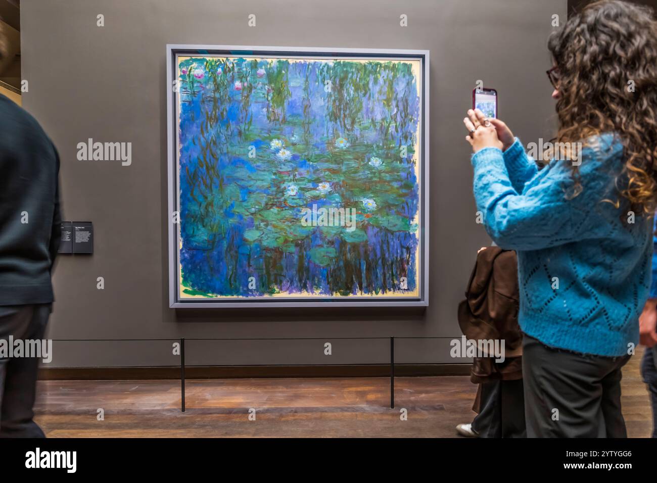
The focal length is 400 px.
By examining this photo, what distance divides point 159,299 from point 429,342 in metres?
2.69

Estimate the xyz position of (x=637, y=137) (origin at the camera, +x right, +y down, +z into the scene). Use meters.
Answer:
(0.76, -0.26, 1.00)

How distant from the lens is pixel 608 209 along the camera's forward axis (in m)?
1.02

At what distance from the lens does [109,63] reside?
3863mm

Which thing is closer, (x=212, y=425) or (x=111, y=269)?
(x=212, y=425)

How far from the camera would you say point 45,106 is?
384 cm

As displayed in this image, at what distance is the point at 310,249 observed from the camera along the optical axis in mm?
3900

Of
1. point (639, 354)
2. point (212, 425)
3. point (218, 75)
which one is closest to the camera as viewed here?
point (212, 425)

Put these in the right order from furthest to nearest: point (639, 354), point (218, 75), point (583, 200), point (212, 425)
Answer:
point (639, 354), point (218, 75), point (212, 425), point (583, 200)

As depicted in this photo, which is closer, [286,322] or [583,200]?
[583,200]

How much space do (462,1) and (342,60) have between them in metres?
1.37

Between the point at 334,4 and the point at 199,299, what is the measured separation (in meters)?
3.12

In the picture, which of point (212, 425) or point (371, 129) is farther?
point (371, 129)

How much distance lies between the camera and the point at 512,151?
4.60 ft

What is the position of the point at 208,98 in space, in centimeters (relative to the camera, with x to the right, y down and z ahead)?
(-113, -134, 380)

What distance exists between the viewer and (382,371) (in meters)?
4.01

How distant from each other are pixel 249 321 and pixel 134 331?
112 centimetres

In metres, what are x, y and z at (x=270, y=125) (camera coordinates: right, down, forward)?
(-0.55, -1.10, 3.83)

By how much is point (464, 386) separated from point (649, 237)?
301 cm

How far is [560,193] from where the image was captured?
1.03m

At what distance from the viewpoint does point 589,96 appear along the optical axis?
1.07 metres

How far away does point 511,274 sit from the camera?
232 centimetres

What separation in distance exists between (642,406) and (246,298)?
348 centimetres
